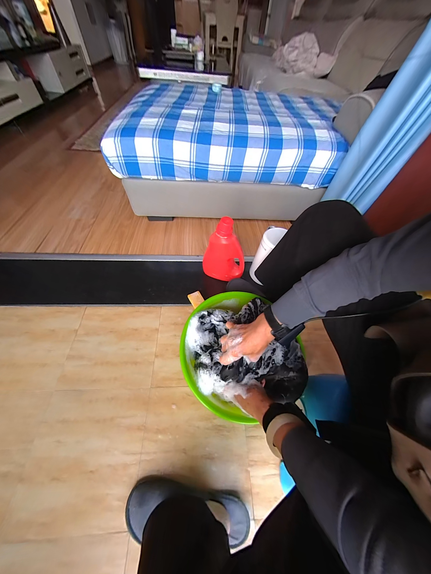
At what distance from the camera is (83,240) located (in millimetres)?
895

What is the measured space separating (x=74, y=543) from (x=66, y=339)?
504mm

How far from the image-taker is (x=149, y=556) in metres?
0.26

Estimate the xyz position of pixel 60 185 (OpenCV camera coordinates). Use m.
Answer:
(-0.887, -0.584, 1.044)

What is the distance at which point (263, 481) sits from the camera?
0.49 metres

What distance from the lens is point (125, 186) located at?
2.636ft

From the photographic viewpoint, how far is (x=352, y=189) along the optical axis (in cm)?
71.0

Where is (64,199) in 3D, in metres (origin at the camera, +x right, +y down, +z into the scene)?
(-0.838, -0.484, 1.012)

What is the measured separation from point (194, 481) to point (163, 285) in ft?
2.09

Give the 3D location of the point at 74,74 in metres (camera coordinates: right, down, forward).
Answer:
(-1.168, -1.763, 1.510)

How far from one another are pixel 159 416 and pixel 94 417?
0.19 m

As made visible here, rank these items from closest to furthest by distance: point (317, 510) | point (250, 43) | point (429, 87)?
point (317, 510)
point (429, 87)
point (250, 43)

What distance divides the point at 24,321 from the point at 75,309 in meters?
0.16

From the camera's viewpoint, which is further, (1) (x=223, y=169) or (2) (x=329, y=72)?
(2) (x=329, y=72)

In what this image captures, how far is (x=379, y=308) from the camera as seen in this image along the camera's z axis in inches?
13.59

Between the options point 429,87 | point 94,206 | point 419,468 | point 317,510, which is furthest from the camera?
point 94,206

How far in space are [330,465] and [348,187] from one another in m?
0.87

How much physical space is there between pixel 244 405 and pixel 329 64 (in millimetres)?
1811

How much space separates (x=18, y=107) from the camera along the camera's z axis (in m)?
1.21

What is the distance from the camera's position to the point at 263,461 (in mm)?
514

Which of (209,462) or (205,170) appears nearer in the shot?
(209,462)

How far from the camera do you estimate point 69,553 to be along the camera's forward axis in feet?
1.33
